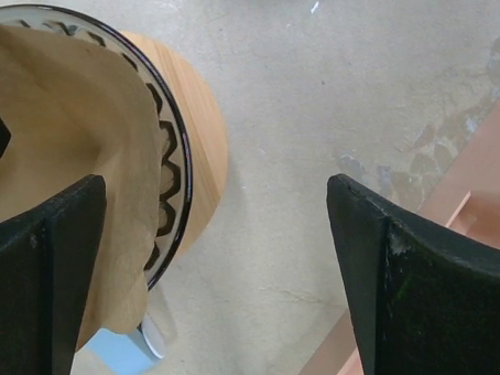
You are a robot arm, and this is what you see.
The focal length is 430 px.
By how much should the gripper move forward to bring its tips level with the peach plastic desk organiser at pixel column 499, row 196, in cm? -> 3.6cm
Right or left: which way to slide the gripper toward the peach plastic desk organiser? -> Right
